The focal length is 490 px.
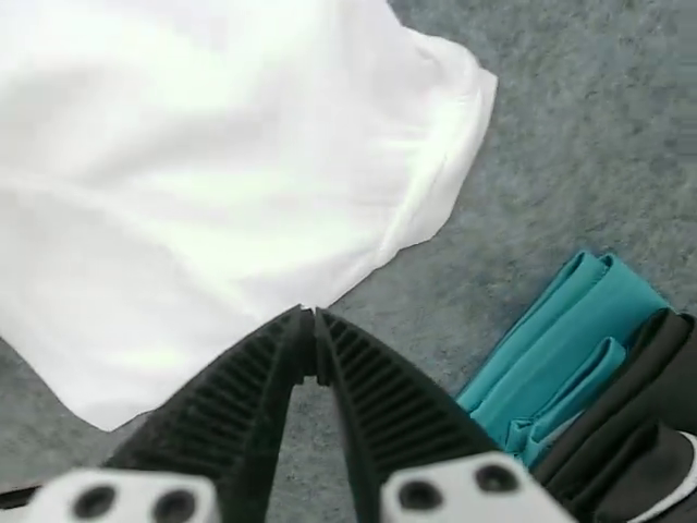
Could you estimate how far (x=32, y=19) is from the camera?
170 mm

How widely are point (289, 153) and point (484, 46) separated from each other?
0.084 meters

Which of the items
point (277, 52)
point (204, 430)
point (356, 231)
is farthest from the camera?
point (356, 231)

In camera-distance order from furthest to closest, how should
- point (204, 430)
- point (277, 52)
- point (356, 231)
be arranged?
point (356, 231)
point (277, 52)
point (204, 430)

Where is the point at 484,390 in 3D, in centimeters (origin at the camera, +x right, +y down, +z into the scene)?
(6.5, 6.2, 22.5)

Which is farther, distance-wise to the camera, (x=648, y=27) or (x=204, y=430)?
(x=648, y=27)

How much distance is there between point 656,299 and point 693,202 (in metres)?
0.045

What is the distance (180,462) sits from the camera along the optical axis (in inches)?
3.24

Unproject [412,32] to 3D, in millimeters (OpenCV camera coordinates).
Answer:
(26, -82, 183)

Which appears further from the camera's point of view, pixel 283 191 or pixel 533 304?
pixel 533 304

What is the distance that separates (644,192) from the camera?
211 mm

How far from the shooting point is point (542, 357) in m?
0.222

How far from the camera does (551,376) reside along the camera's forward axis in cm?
22.7

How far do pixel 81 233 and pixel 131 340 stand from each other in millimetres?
49

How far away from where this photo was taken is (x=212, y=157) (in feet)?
0.621

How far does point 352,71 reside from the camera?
185 millimetres

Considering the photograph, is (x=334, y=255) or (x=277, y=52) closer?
(x=277, y=52)

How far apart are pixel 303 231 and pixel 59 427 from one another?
142 millimetres

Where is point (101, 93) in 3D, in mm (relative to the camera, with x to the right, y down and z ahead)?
(-87, -59, 180)

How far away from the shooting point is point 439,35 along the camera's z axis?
18.4cm

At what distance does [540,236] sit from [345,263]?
85mm

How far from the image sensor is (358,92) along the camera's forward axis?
0.187 meters

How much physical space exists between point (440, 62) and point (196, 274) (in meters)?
0.127
